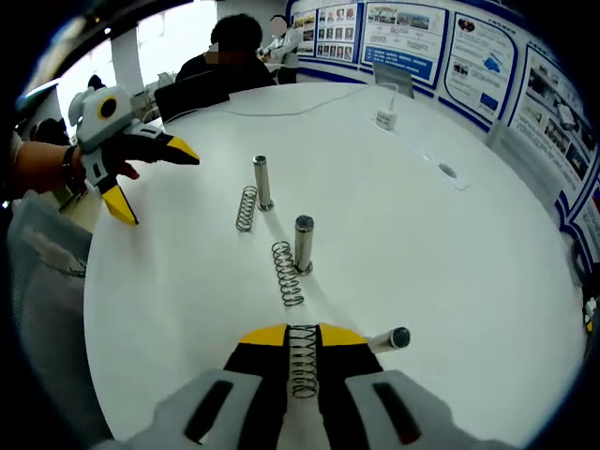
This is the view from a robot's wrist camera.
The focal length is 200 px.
**distance camera the counter located at (450,263)
(Unit: centimeters)**
About 16.5 cm

**Could you estimate how far the spot at (427,133) is from the camera? (Unit: centimeters)**
About 38.8 cm

**Of the two, the spot at (345,175) and the spot at (357,320), which one is farther back?**
The spot at (345,175)

**From the camera, how far is the spot at (328,260)? (Unit: centimeters)**
About 16.6 cm

**At what distance from the camera does the spot at (427,271) appear? (Unit: centimeters)**
About 16.0 cm

**how far away is the spot at (292,297) from the camera in this shot
(Unit: centimeters)**
About 14.5 cm

